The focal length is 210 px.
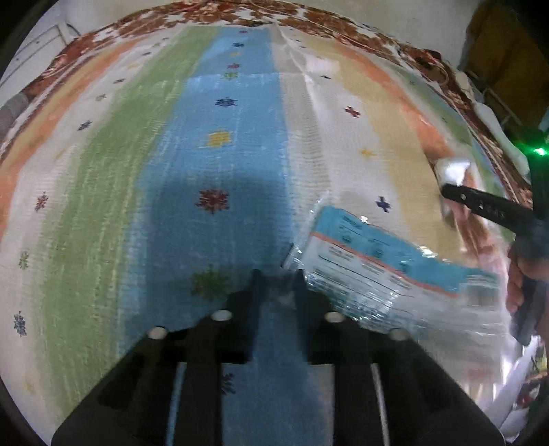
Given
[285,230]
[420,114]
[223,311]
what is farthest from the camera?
[420,114]

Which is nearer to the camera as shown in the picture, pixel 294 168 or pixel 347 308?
pixel 347 308

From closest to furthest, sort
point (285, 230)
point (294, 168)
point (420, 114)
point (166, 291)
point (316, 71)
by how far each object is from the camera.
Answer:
point (166, 291) < point (285, 230) < point (294, 168) < point (316, 71) < point (420, 114)

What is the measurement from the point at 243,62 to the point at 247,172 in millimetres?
223

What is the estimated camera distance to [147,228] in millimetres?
117

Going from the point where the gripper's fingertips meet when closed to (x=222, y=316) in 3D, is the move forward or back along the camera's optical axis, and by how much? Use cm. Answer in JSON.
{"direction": "back", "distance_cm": 5.3}

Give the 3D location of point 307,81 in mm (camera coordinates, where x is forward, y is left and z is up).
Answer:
(223, -38, 188)

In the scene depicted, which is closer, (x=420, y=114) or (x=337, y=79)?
(x=337, y=79)

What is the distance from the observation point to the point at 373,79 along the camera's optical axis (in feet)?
1.020

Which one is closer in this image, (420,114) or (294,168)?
(294,168)

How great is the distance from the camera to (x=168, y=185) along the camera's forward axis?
13.3 cm

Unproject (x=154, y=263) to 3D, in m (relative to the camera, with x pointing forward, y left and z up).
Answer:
(0.108, 0.073, -0.022)

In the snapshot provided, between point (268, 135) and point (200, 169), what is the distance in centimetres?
6.6

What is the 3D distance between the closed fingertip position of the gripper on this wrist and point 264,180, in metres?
0.071

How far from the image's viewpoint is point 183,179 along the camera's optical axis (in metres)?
0.137

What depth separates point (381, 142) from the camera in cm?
19.7

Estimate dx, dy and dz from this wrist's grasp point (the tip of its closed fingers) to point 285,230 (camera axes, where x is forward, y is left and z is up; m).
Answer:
(0.003, -0.005, 0.033)

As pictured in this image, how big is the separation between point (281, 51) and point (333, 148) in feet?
0.861

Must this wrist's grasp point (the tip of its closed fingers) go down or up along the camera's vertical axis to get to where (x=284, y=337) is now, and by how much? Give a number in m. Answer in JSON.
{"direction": "down", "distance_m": 0.025}

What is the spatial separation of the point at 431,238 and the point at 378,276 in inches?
3.29

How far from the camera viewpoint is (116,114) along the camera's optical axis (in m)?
0.161

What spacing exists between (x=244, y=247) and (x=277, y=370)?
0.074 m

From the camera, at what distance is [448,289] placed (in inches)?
4.79

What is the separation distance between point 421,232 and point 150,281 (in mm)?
209

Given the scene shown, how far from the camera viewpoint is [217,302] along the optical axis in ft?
0.350

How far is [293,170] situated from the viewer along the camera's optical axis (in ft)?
0.514

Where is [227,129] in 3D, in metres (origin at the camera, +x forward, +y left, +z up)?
(0.167, 0.044, 0.085)
